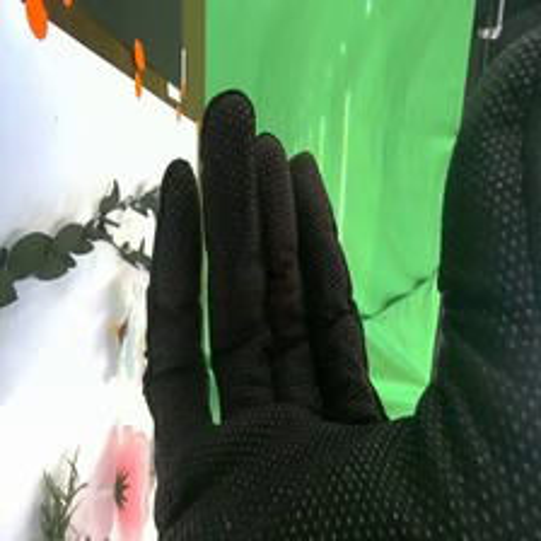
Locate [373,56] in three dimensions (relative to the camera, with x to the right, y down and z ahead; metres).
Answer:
(0.429, -0.512, 1.165)

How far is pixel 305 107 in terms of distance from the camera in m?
1.151

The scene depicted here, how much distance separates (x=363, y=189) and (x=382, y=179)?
3.74 inches

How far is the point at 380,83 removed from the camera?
1180 mm

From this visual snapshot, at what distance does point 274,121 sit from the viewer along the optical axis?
1138mm

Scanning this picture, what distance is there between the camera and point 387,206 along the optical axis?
1259 mm

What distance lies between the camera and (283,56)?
3.685 feet

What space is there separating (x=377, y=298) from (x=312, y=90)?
0.631 m

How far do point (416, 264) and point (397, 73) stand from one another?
510mm

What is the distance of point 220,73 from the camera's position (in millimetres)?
1100

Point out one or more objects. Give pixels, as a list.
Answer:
- pink flower (131,484)

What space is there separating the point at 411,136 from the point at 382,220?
0.243 m

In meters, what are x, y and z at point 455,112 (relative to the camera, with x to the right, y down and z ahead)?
(0.819, -0.395, 1.216)

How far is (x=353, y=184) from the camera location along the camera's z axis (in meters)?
1.216

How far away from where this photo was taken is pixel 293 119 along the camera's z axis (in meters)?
1.148
